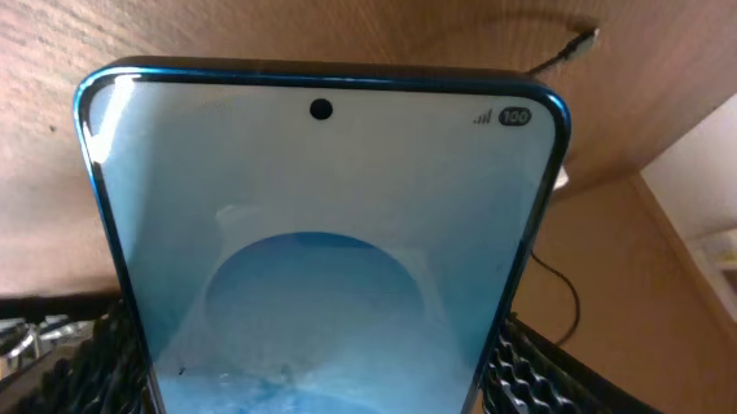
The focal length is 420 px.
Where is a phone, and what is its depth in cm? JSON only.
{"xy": [324, 192], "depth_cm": 6.9}
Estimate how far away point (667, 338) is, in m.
0.740
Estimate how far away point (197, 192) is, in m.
0.070
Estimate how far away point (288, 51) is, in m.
0.181
